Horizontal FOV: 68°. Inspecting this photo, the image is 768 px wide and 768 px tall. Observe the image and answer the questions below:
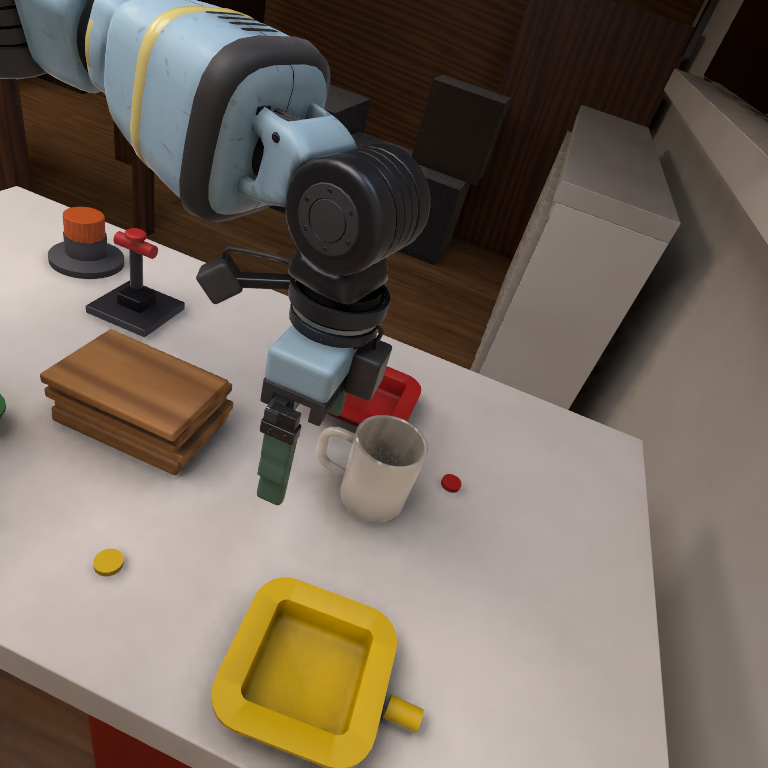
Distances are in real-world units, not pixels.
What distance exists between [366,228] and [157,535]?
370mm

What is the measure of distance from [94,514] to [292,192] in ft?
1.228

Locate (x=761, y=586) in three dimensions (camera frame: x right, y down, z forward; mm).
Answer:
(464, 249, 696)

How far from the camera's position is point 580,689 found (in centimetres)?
51.5

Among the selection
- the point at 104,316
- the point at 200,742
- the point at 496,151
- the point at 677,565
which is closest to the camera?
the point at 200,742

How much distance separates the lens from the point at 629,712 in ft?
1.674

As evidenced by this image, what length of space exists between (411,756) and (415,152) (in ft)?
9.000

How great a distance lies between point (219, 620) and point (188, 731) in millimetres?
86

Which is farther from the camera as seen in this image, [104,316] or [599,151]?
[599,151]

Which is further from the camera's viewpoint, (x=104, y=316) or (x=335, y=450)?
(x=104, y=316)

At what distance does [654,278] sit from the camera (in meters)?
1.716

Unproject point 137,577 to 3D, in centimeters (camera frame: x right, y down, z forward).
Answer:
(-21.4, 16.8, 49.3)

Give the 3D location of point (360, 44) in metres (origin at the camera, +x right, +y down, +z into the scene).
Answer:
(-0.146, -2.106, 3.515)

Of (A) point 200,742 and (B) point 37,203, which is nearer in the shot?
(A) point 200,742

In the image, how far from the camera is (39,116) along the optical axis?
10.203ft

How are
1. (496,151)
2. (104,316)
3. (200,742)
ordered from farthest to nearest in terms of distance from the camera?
(496,151)
(104,316)
(200,742)

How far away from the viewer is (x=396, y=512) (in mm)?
602

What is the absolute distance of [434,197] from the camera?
271.6 centimetres

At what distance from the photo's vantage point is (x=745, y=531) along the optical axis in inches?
30.39

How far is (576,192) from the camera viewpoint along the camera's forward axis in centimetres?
129.7

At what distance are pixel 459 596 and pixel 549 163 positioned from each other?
279.7cm

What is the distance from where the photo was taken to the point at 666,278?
62.85 inches

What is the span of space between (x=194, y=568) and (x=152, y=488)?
10.2 centimetres
